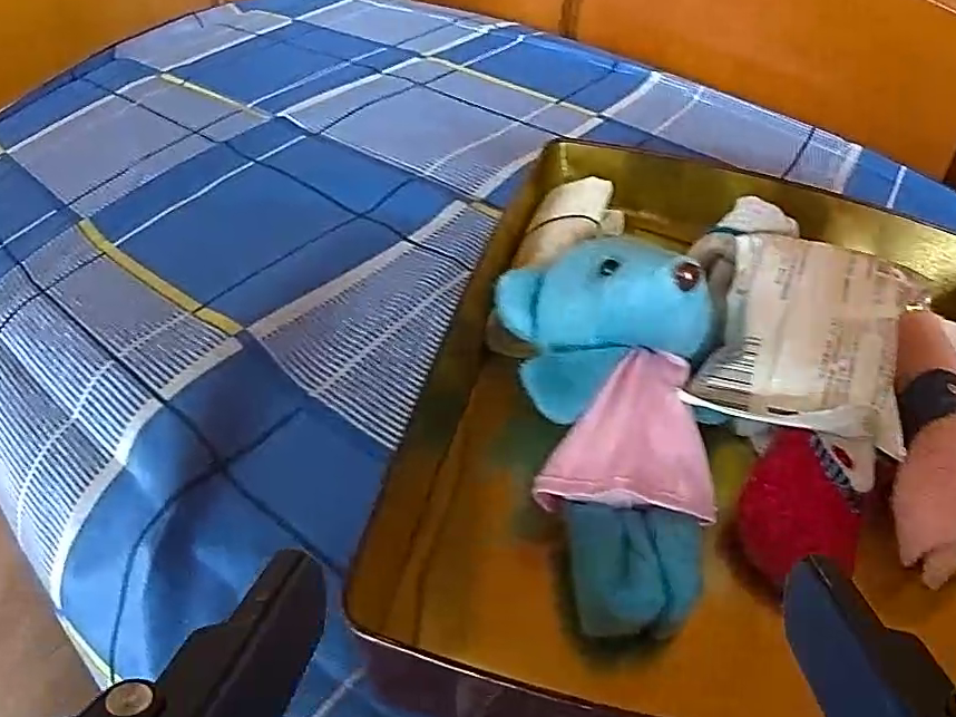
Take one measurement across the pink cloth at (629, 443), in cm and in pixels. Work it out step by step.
Physical span ≈ 5.2 cm
Endpoints: (624, 506), (638, 350)
Apparent span = √((638 - 624)² + (506 - 350)²) = 157 px
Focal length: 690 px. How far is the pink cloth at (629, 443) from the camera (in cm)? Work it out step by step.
Distance from the camera = focal length × physical span / apparent span = 690 × 5.2 / 157 = 22.9 cm
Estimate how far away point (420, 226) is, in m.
0.34
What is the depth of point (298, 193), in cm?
35.2
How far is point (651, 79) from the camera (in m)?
0.51
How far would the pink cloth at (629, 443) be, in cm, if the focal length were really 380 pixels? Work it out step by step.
Distance from the camera = focal length × physical span / apparent span = 380 × 5.2 / 157 = 12.6 cm
